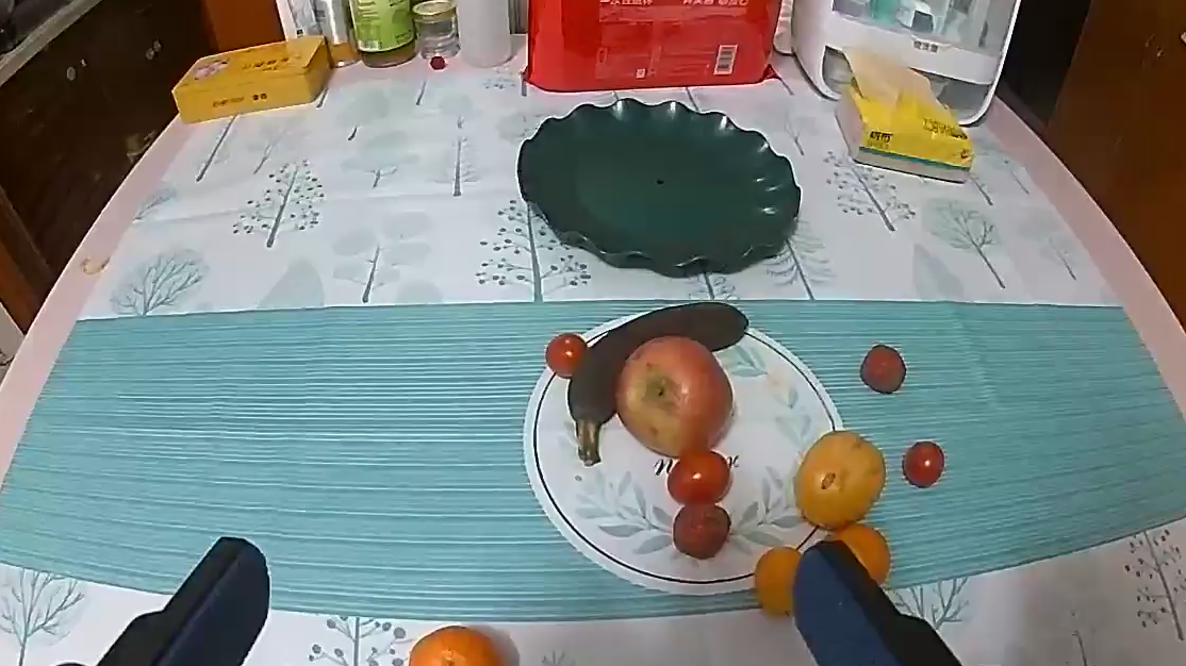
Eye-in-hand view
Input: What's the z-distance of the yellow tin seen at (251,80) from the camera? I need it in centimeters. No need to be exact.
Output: About 67 cm
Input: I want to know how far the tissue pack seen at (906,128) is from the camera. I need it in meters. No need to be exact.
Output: About 0.55 m
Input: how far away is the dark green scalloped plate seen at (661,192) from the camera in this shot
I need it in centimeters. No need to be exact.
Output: About 55 cm
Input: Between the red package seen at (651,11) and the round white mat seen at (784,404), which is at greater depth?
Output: The red package
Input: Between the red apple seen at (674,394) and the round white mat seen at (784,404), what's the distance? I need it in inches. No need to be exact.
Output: About 4 in
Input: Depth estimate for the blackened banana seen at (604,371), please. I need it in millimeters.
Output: About 396 mm
